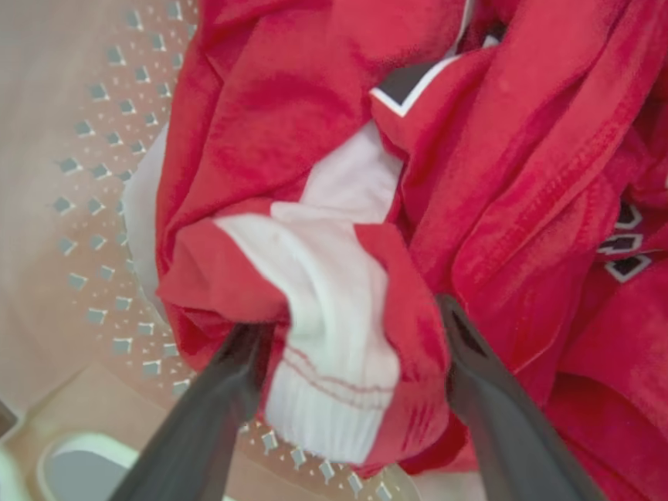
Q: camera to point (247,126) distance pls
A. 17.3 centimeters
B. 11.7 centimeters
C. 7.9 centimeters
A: B
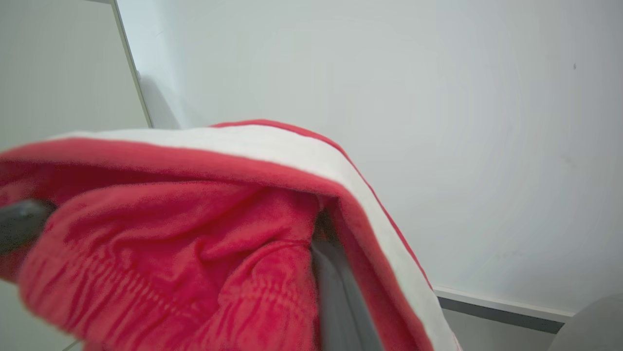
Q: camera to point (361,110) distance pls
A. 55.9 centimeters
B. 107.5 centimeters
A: A
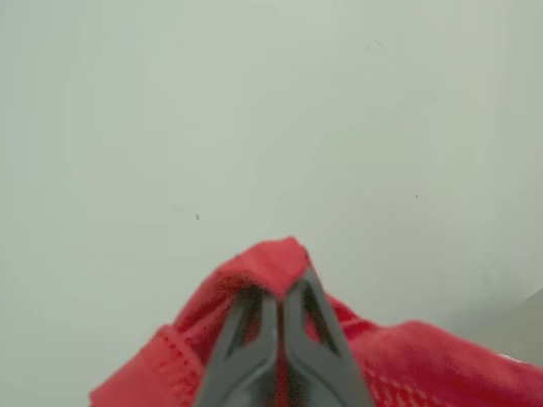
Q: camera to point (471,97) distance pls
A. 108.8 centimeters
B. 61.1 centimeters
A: A
